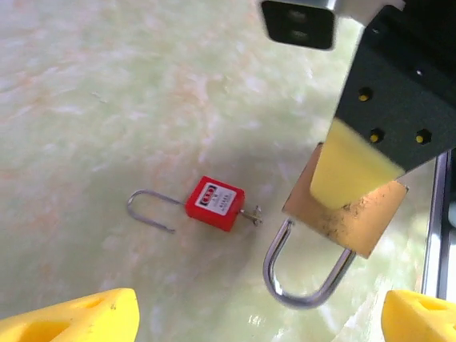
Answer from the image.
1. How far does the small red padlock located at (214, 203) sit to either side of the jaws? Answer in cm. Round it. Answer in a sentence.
The left-right offset of the small red padlock located at (214, 203) with respect to the end effector is 4 cm to the left.
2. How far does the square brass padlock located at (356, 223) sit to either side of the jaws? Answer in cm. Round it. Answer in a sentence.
The left-right offset of the square brass padlock located at (356, 223) with respect to the end effector is 4 cm to the right.
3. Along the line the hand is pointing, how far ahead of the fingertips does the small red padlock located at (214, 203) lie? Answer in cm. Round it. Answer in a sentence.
Measured along the approach axis, the fingertips are short of the small red padlock located at (214, 203) by 18 cm.
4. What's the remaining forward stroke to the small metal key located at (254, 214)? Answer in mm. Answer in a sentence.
In the gripper's forward direction, the gap from the tips to the small metal key located at (254, 214) measures 187 mm.
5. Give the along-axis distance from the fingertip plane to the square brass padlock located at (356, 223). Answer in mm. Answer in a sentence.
The along-axis distance from the fingertips to the square brass padlock located at (356, 223) works out to 51 mm.
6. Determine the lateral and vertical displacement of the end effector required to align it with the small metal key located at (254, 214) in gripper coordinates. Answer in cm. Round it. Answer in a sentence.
To center the small metal key located at (254, 214) on the tool axis, the gripper moves 1 cm to the left and 10 cm down.
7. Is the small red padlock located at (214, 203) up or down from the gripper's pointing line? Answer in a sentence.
In gripper coordinates, pointing straight at the small red padlock located at (214, 203) requires the gripper to move down.
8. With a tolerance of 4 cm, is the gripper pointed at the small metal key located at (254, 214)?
no
